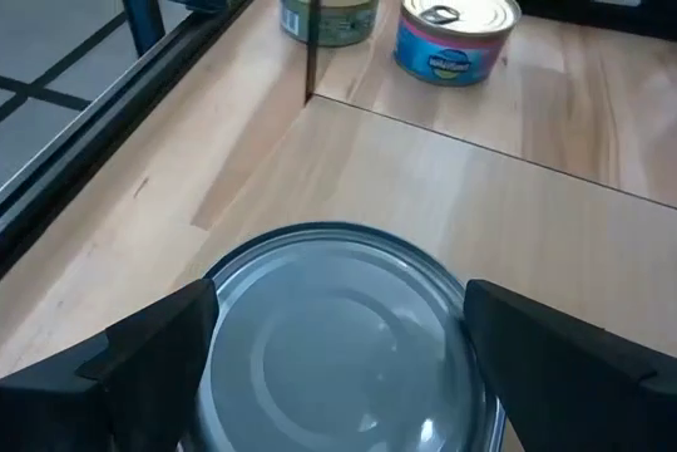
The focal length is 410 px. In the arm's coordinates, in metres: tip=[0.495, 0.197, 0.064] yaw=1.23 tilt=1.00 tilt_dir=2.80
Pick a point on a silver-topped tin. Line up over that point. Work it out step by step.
Silver-topped tin: at (336, 345)
Where the gripper would land: (344, 311)
Offset right in the image ≈ -0.002 m
Offset up in the image ≈ -0.009 m
Image right, in the arm's axes = (cos(yaw), sin(yaw)) = (cos(1.23), sin(1.23)) = (0.334, 0.942)
Image up, in the arm's axes = (-sin(yaw), cos(yaw)) = (-0.942, 0.334)
Move = offset right × image right + offset up × image up = -0.002 × (0.334, 0.942) + (-0.009) × (-0.942, 0.334) = (0.008, -0.005) m
Target = tip + move = (0.495, 0.197) + (0.008, -0.005) = (0.503, 0.192) m
Length of the move = √(0.008² + (-0.005)²) = 0.009 m
Lined up already (within 0.02 m)? 0.009 < 0.02, so yes
